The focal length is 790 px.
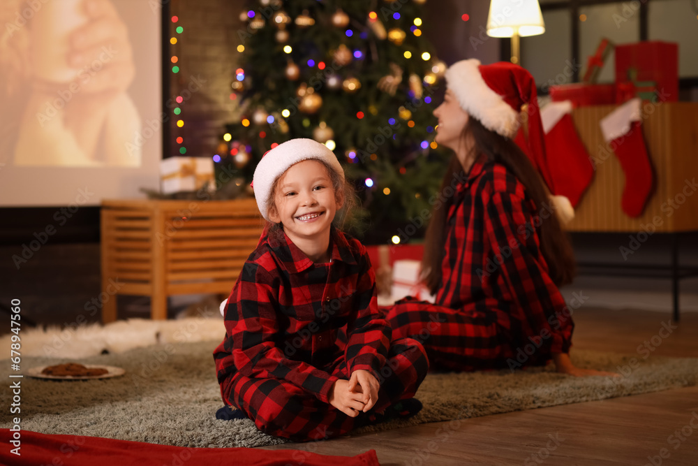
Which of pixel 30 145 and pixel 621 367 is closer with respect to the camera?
pixel 621 367

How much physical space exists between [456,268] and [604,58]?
6.85 feet

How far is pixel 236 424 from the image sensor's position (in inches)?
70.0

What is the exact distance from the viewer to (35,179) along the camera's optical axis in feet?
12.4

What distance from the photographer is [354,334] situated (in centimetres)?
178

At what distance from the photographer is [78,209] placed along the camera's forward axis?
153 inches

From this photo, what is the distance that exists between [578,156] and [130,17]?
7.73 feet

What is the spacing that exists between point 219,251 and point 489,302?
173 centimetres

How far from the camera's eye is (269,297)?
1.74 m

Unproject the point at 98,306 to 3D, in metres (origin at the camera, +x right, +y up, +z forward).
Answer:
(-1.40, -0.41, 4.43)

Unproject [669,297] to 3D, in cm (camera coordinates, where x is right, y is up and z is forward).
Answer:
(185, -38, 459)

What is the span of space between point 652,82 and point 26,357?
3.07 m

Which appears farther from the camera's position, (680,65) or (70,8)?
(680,65)

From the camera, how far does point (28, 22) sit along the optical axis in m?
3.68

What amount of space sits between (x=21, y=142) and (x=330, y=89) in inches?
67.8

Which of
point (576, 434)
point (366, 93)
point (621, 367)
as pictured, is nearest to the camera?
point (576, 434)

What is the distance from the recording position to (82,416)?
188 centimetres

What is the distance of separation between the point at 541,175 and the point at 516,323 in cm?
53

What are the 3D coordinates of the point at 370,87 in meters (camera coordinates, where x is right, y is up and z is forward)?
(0.13, 0.84, 4.59)

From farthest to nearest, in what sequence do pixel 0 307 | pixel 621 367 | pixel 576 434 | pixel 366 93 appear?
pixel 366 93
pixel 0 307
pixel 621 367
pixel 576 434

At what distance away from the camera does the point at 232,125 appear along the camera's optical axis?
4.80 m

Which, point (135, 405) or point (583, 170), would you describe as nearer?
point (135, 405)

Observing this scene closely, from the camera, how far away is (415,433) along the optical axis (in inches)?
70.4
